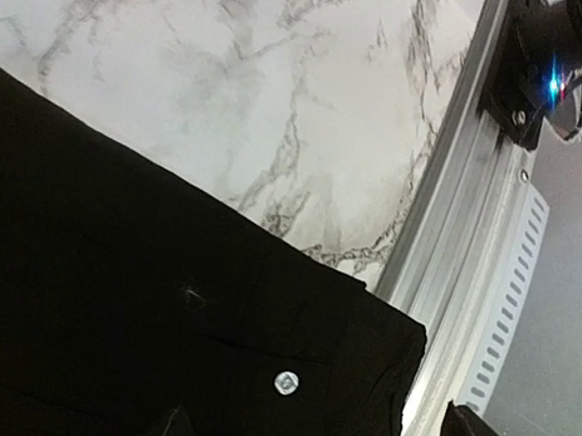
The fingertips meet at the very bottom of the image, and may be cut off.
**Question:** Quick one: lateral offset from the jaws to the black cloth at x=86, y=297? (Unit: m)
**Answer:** left by 0.095 m

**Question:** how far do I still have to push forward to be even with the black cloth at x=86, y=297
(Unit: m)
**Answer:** 0.064 m

